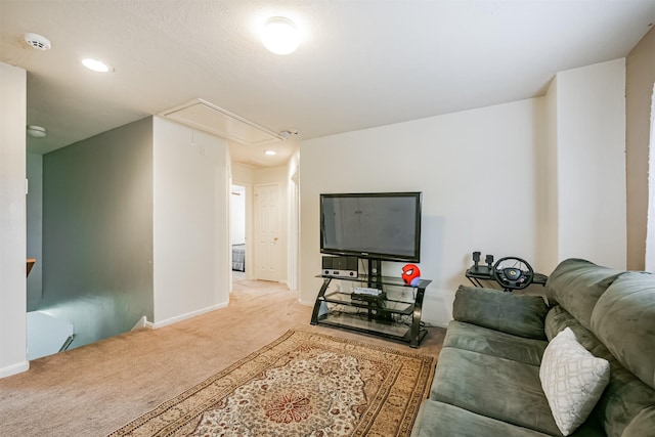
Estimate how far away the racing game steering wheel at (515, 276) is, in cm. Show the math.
Endpoints: (491, 272), (534, 272)
Actual size ~ 37.0 cm
Size in pixels = 534 - 491 = 43 px
Focal length ~ 290 px
Distance = focal length * actual size / size in pixels = 290 * 37.0 / 43 = 249.5 cm
